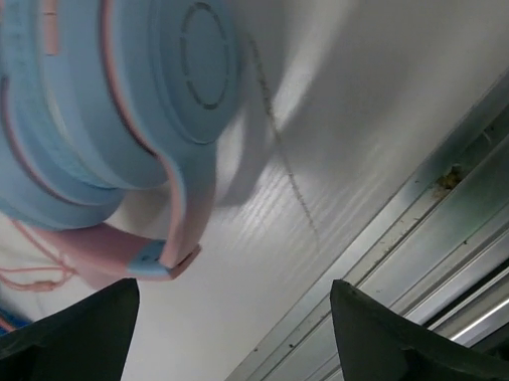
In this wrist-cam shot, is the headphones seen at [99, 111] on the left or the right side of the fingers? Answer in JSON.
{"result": "left"}
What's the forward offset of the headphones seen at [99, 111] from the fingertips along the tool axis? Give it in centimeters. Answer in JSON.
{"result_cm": 2.5}
